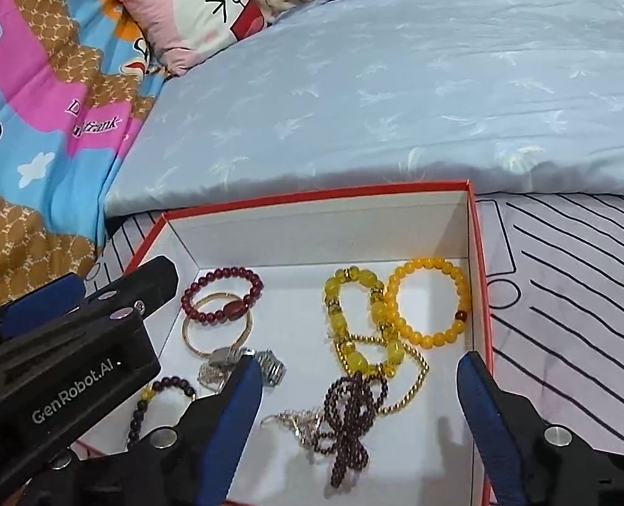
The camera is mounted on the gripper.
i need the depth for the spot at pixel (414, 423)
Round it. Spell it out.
eighteen centimetres

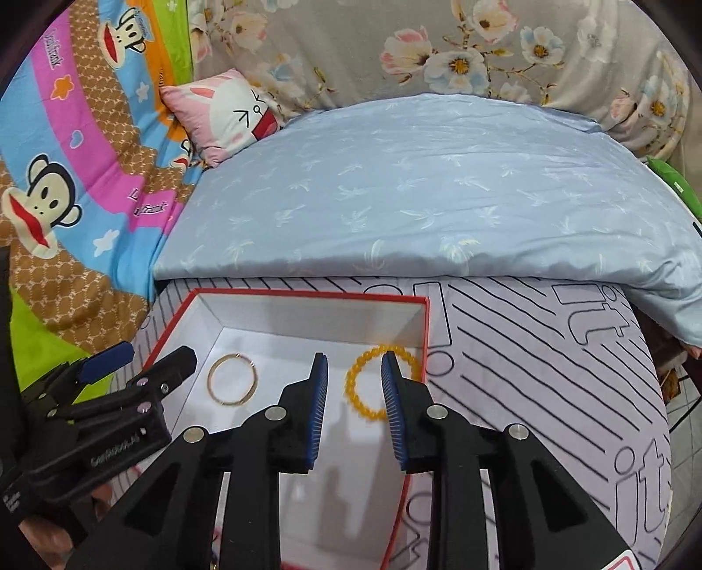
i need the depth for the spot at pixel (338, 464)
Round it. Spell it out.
seventeen centimetres

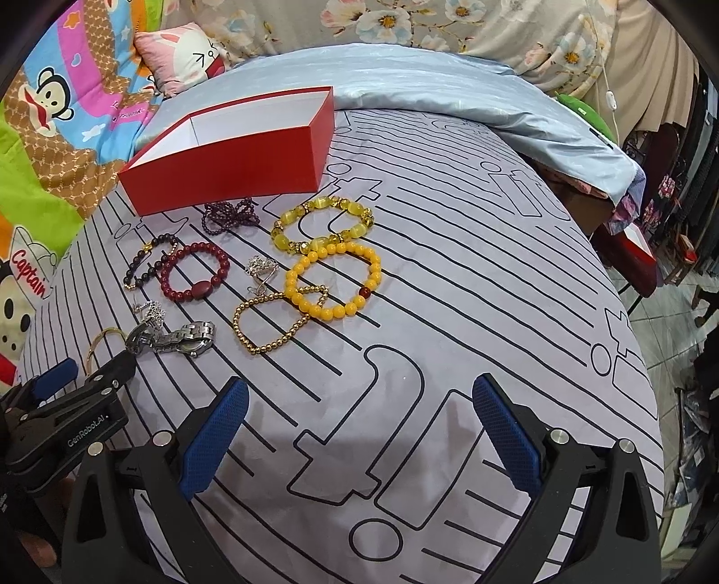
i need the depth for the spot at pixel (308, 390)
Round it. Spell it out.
fourteen centimetres

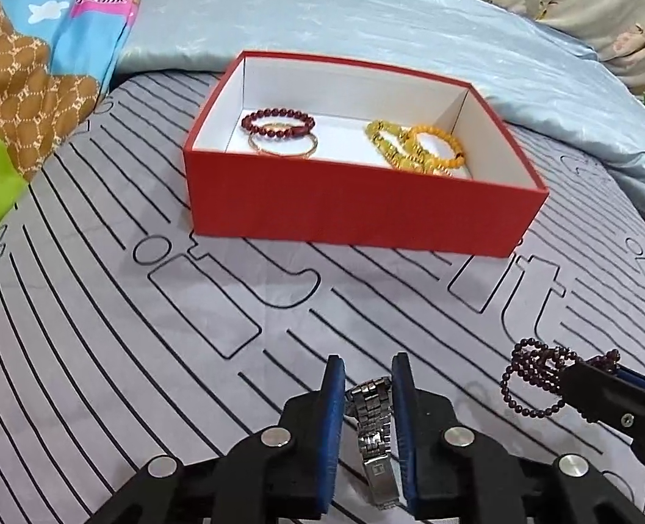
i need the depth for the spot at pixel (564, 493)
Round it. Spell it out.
five centimetres

